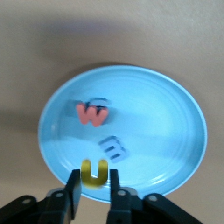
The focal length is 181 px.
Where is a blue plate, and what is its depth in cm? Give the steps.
Pixel: (162, 121)
Edges: (41, 114), (206, 144)
Size in the image = √((206 - 41)² + (144 - 114)²) = 168 px
Physical size ≈ 18.8 cm
Distance from the camera = focal length · physical size / size in the image = 181 · 18.8 / 168 = 20.3 cm
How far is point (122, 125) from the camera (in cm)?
22.3
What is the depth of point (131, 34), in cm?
18.2
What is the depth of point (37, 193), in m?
0.297
